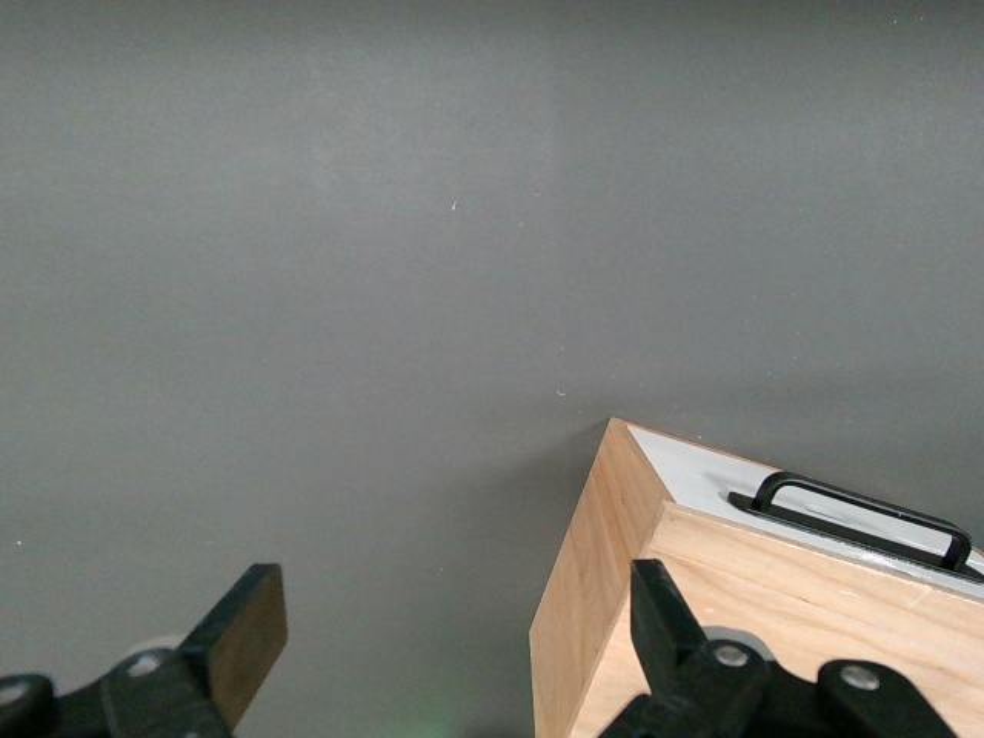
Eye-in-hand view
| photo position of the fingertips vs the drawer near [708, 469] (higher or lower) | Lower. |
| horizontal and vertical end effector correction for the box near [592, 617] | 8.4 cm to the right; 14.9 cm down. |
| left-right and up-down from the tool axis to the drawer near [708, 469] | 19.2 cm to the right; 5.0 cm down. |
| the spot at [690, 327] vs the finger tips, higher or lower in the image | Higher. |
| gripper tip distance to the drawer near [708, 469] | 40.0 cm. |
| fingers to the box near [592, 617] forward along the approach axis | 28.2 cm. |
